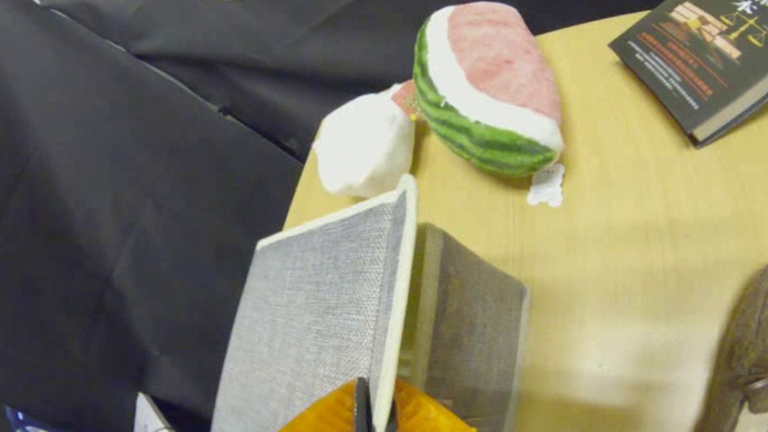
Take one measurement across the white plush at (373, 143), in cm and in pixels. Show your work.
True size ≈ 13.5 cm
Opposite edges: (317, 160), (414, 132)
Apparent size = √((414 − 317)² + (160 − 132)²) = 101 px
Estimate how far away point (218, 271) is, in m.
0.91
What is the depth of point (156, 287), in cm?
78.0
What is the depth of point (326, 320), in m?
0.17
